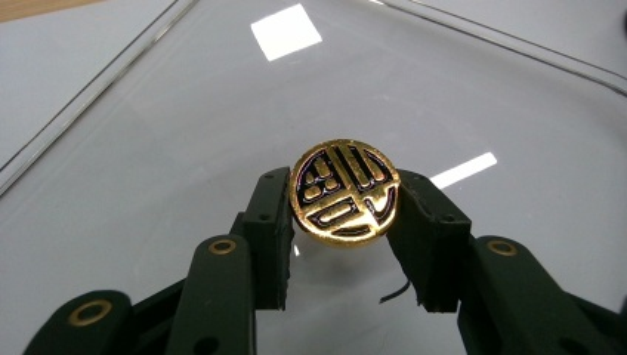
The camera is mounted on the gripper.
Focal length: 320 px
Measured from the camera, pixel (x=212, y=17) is 21cm away.
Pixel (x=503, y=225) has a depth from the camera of 15cm.
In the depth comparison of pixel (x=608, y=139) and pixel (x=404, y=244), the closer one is pixel (x=404, y=244).
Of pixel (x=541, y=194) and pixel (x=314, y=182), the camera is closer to pixel (x=314, y=182).
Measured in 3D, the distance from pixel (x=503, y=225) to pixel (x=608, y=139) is 8cm.
